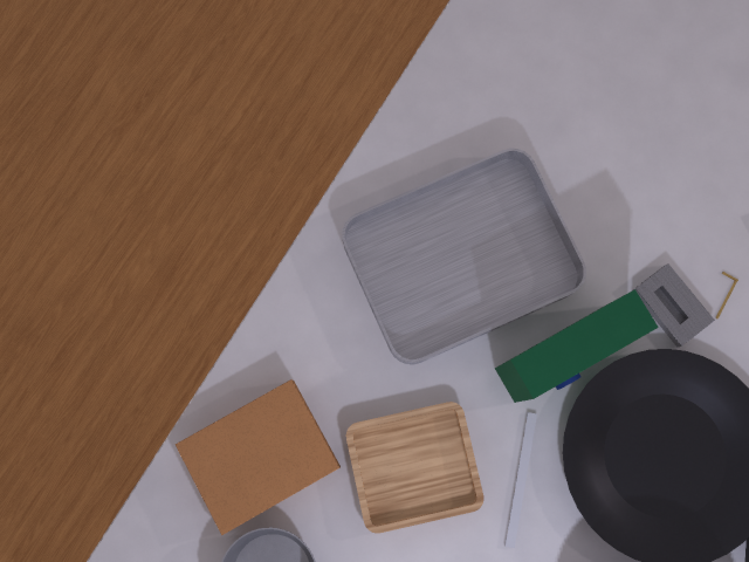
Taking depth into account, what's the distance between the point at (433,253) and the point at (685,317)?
33.0 centimetres
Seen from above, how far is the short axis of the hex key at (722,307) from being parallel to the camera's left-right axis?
29 deg
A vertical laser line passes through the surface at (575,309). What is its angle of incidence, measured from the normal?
0 deg
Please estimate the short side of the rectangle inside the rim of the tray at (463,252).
19.6 centimetres
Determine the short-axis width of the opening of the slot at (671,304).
1.5 centimetres
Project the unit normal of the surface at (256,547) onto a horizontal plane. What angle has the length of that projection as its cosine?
89 deg
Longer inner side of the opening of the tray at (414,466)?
13.1 centimetres
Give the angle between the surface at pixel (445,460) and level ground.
0 deg
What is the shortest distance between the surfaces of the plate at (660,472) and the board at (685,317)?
0.8 centimetres
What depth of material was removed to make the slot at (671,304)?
1.4 centimetres
